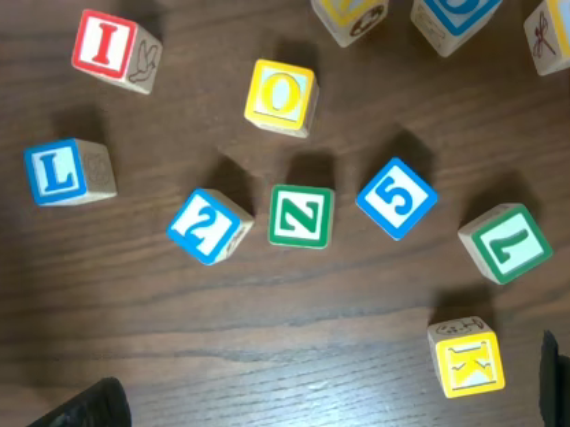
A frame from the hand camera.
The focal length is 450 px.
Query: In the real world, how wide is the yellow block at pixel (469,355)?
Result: About 31 millimeters, judging by the image.
